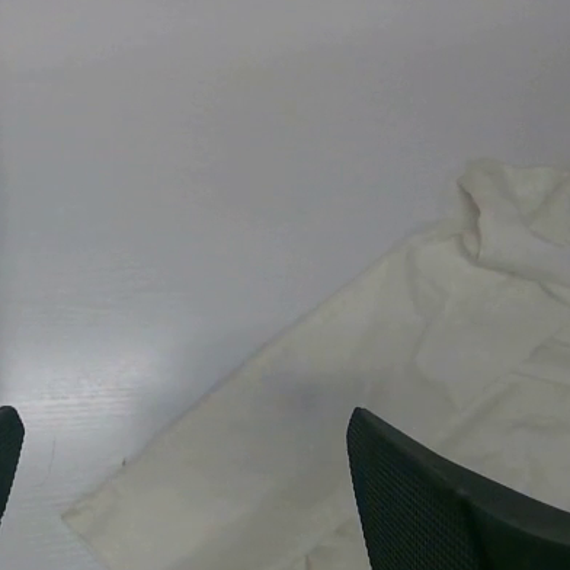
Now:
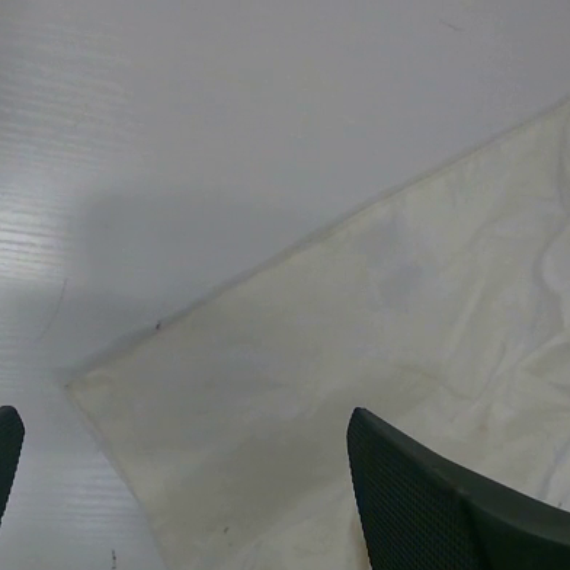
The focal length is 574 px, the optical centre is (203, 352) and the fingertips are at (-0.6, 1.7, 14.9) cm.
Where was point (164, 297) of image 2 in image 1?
[124, 441]
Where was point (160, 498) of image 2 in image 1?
out of view
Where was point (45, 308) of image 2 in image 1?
[43, 463]
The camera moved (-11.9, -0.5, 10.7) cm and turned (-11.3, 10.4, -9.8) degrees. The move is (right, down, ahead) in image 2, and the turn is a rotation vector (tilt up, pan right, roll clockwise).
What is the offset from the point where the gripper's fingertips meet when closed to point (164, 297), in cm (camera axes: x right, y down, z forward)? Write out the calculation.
In image 1: (124, 441)
Lens distortion: small
With the camera's turn undone = (124, 441) rotated by (11.3, -10.4, 9.8) degrees = (10, 304)
Disparity in x = 10 - 164 = -154 px
Pixels from centre = 10 - 203 = -193 px
Depth = (focal length × move right - pixels from centre × move ahead) / disparity = (574 × (-11.9) - (-193) × 10.7) / (-154) = (-6830.6 - (-2065.1)) / (-154) = -4765.5 / (-154) = 30.9 cm
Right of the camera = (x - centre x) × depth / focal length = (164 - 203) × 30.9 / 574 = -2.1 cm
Down from the camera = (y - centre y) × depth / focal length = (297 - 352) × 30.9 / 574 = -3.0 cm
Offset = (right, down, depth) - fingertips = (-2.1, -3.0, 30.9) - (-0.6, 1.7, 14.9) = (-1.5, -4.7, 16.0) cm
Between the fingers? no
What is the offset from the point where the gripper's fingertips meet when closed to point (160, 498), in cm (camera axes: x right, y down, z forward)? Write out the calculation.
In image 1: out of view, so can't triangulate
Depth ≈ 32.7 cm
Right of the camera = (x - centre x) × depth / focal length = (160 - 203) × 32.7 / 574 = -2.4 cm
Down from the camera = (y - centre y) × depth / focal length = (498 - 352) × 32.7 / 574 = 8.3 cm
Offset = (right, down, depth) - fingertips = (-2.4, 8.3, 32.7) - (-0.6, 1.7, 14.9) = (-1.8, 6.6, 17.8) cm
Between the fingers? no
